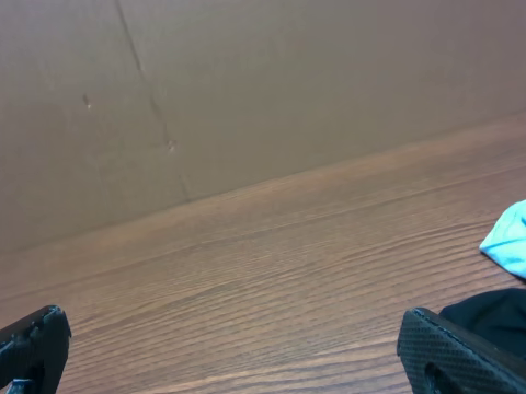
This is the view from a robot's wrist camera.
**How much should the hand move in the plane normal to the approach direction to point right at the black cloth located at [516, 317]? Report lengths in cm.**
right 21.2 and down 12.2

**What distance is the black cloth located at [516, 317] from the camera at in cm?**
26.4

